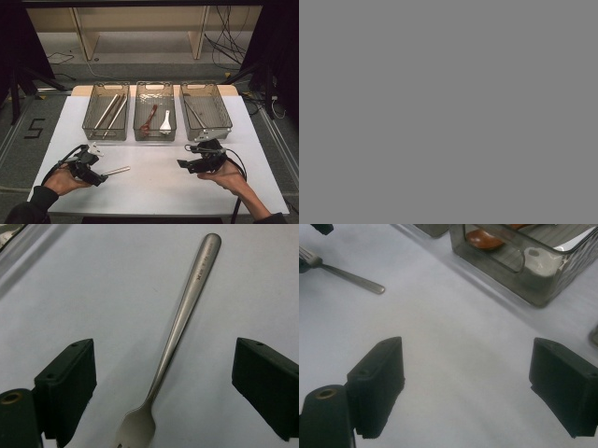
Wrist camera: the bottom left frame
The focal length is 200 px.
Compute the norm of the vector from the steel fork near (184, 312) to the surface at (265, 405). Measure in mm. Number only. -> 78
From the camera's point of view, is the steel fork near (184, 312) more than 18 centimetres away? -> No.
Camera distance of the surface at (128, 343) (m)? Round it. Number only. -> 0.14
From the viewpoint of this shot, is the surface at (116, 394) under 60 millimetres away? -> No.
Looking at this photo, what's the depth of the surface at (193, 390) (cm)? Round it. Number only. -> 13
